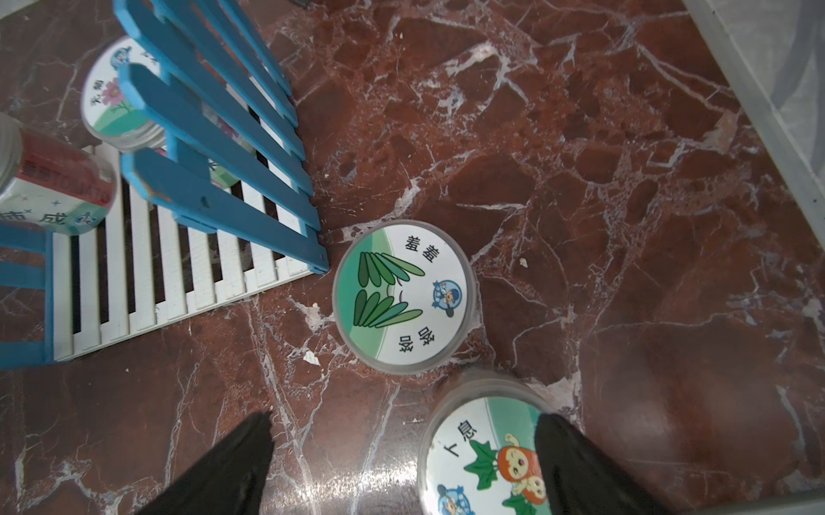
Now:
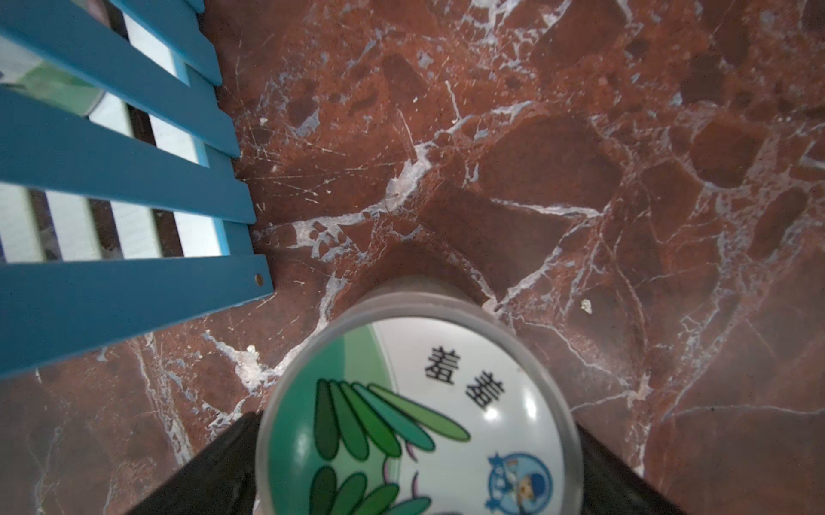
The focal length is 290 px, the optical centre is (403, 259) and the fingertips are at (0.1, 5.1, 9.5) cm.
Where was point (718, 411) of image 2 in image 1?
[627, 327]
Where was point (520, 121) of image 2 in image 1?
[470, 160]
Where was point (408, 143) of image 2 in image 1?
[406, 178]
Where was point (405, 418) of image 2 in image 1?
[396, 267]
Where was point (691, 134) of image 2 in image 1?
[574, 156]
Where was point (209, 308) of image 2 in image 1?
[294, 274]
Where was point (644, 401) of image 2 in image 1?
[572, 323]
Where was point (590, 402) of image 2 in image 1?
[534, 327]
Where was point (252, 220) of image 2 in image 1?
[319, 228]
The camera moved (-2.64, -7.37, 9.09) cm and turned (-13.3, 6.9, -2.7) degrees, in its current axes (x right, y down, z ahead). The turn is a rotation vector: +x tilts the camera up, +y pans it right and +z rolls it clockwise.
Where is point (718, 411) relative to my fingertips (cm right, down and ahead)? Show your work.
Match in image 1: (627, 327)
Lens distortion: small
Corrected for the turn = (627, 327) rotated by (13.3, -6.9, 2.7) degrees = (569, 264)
Shift in x = 569 - 718 = -149 px
Pixels from centre = 569 - 403 = 166 px
Depth = (focal length * move right - pixels from centre * move ahead) / shift = (290 * (-2.64) - 166 * 9.09) / (-149) = (-765.6 - 1508.94) / (-149) = -2274.54 / (-149) = 15.3 cm
Right of the camera ≈ 16.7 cm
Down from the camera ≈ 7.5 cm
From the fingertips = (right, down, depth) - fingertips = (16.7, 7.5, 15.3) - (0.1, 5.1, 9.5) = (16.6, 2.4, 5.8) cm
Between the fingers? no
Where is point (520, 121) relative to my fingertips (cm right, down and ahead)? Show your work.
Match in image 1: (470, 160)
Lens distortion: small
Corrected for the turn = (470, 160) rotated by (13.3, -6.9, 2.7) degrees = (446, 83)
Shift in x = 446 - 520 = -74 px
Pixels from centre = 446 - 403 = 43 px
Depth = (focal length * move right - pixels from centre * move ahead) / shift = (290 * (-2.64) - 43 * 9.09) / (-74) = (-765.6 - 390.87) / (-74) = -1156.47 / (-74) = 15.6 cm
Right of the camera ≈ 6.4 cm
Down from the camera ≈ -7.0 cm
From the fingertips = (right, down, depth) - fingertips = (6.4, -7.0, 15.6) - (0.1, 5.1, 9.5) = (6.3, -12.1, 6.1) cm
Between the fingers? no
